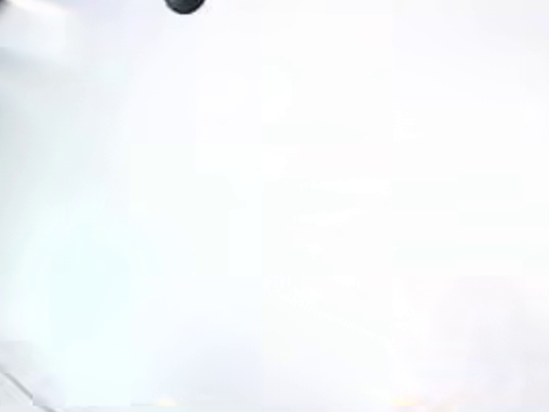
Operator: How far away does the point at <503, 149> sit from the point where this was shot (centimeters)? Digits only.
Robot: 93.8
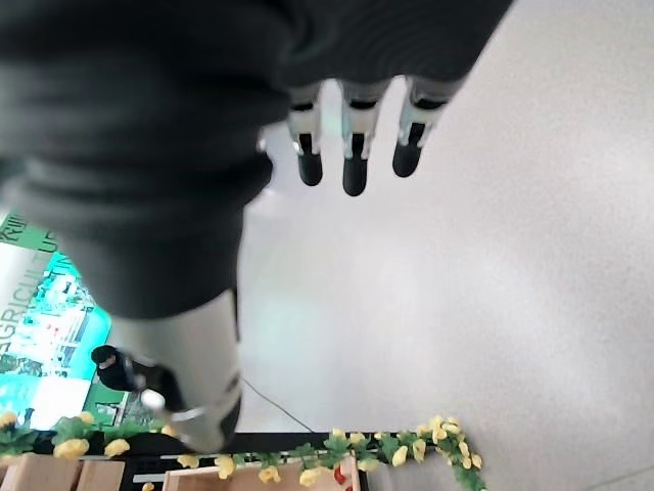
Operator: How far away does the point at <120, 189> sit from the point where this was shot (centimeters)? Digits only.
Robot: 6.1
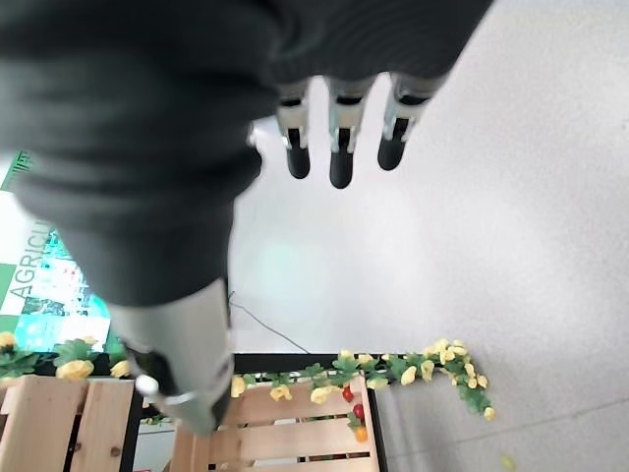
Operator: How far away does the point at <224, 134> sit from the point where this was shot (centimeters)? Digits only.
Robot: 6.4
